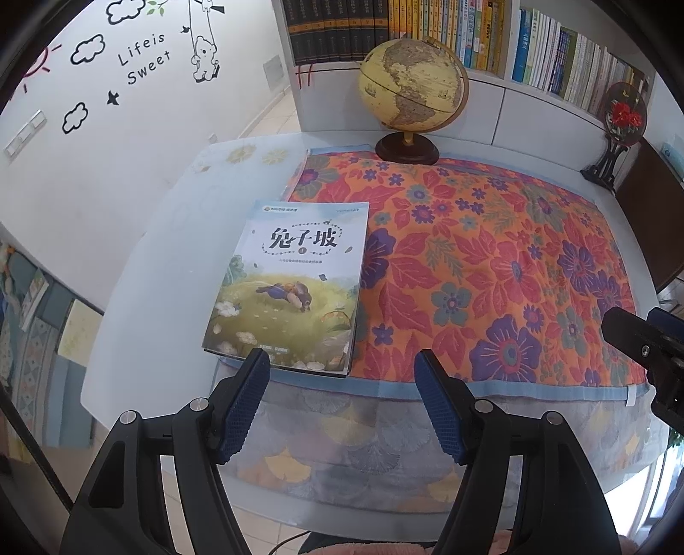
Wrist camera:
Operator: Please tell me the depth of the globe at pixel (412,89) as seen from the camera. Answer in metres. Reply in plain English.
Robot: 0.315 m or so.
Operator: How far from the camera would you say the floral cloth at pixel (491,273) is? Answer in metres. Reply in plain English.
Robot: Somewhere near 0.337 m.
Operator: how far is the spot at (151,110) from the globe at pixel (412,89) in real life
Answer in metres. Reply in plain English.
Robot: 1.587 m
